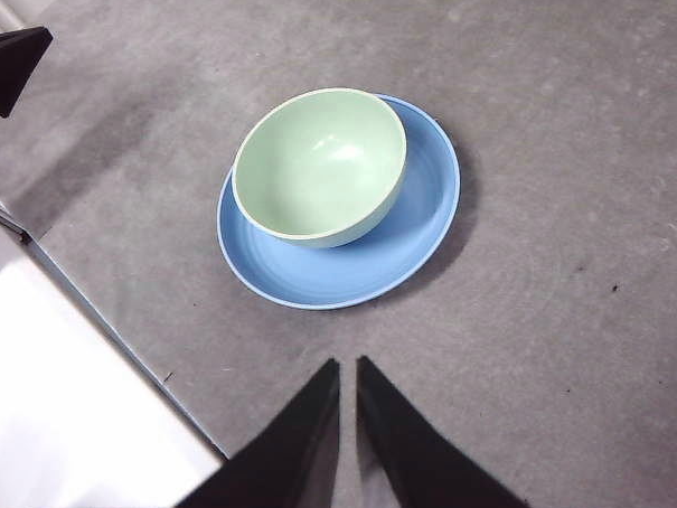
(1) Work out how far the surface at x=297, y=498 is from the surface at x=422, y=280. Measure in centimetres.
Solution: 31.3 cm.
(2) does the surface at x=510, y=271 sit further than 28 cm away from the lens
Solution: Yes.
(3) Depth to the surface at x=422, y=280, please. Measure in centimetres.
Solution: 37.6 cm.
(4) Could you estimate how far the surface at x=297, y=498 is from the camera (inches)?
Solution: 2.8 in.
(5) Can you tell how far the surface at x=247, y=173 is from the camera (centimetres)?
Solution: 40.0 cm.
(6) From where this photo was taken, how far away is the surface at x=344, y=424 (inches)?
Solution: 13.6 in.
